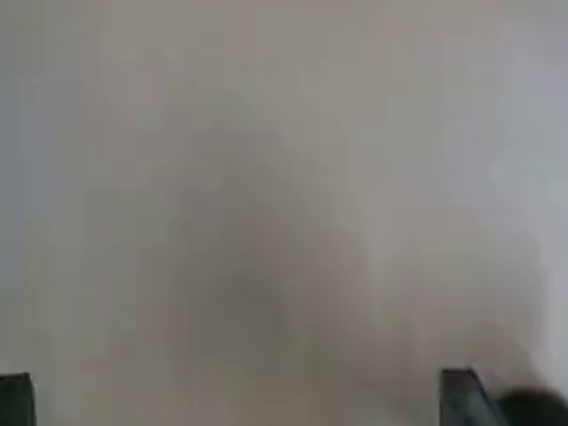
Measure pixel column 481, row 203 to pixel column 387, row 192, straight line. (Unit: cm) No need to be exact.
7 centimetres
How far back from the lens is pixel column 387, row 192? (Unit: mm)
476 millimetres
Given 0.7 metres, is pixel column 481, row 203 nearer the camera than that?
yes
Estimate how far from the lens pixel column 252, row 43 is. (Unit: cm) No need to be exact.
44 centimetres
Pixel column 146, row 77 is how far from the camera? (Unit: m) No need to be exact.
0.45 metres
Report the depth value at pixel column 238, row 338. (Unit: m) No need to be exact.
0.51 metres
